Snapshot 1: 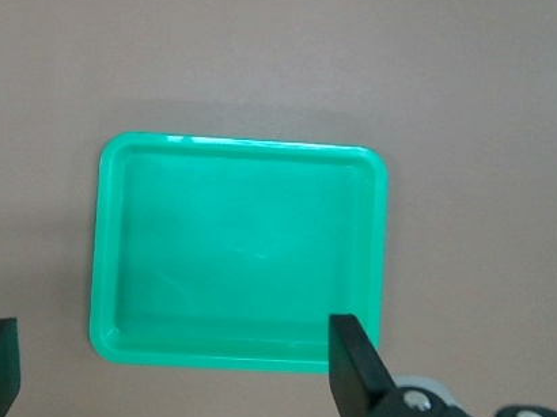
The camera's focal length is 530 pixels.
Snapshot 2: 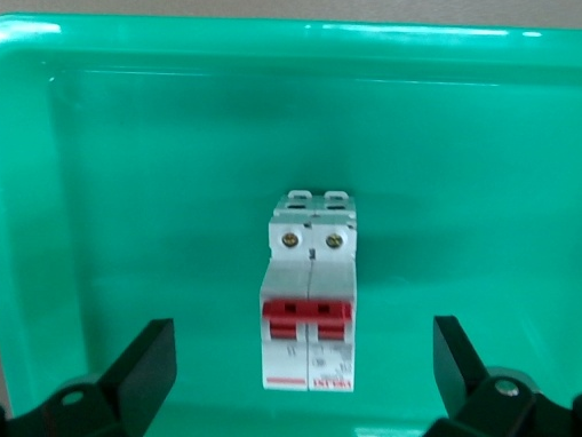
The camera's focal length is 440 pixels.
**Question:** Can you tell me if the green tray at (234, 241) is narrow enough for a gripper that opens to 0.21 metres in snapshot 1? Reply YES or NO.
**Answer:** NO

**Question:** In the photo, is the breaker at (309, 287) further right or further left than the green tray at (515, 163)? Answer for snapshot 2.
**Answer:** left

